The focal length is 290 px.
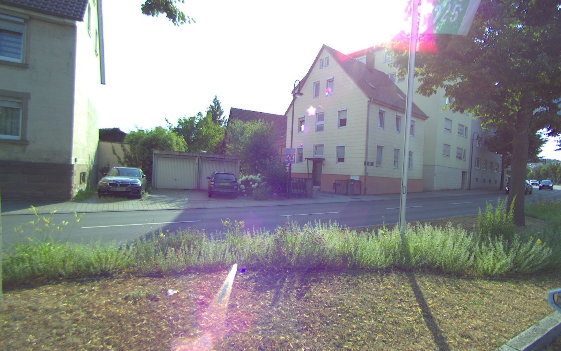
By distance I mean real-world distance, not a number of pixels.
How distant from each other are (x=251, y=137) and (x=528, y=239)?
17849mm

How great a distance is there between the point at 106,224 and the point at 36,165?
6.25m

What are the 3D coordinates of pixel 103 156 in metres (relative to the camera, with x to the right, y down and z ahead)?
(-12.74, -1.47, 20.42)

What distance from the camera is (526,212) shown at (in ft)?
34.0

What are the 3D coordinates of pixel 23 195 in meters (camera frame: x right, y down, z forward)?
(-10.08, 0.68, 11.21)

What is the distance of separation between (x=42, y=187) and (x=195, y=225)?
26.7 feet

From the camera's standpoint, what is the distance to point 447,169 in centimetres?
3223

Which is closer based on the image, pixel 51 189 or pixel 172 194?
pixel 51 189

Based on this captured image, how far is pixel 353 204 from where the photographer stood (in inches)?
589

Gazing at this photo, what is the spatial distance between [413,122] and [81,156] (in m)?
25.4

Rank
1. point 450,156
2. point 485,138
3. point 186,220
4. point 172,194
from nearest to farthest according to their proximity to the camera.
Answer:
point 186,220 → point 172,194 → point 450,156 → point 485,138

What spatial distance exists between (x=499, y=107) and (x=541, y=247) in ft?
15.5

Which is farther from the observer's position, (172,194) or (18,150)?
(172,194)

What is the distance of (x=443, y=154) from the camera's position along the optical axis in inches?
1228

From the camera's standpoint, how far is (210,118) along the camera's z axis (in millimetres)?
49271

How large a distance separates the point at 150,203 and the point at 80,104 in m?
6.11

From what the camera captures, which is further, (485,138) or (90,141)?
(485,138)

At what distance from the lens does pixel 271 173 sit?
665 inches

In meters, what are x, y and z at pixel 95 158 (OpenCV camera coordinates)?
(-13.13, -1.26, 20.17)

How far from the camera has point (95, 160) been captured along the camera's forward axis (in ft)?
66.2

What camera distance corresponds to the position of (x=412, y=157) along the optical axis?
87.0ft

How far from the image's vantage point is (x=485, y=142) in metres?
44.7

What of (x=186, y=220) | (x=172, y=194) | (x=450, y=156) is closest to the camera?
(x=186, y=220)
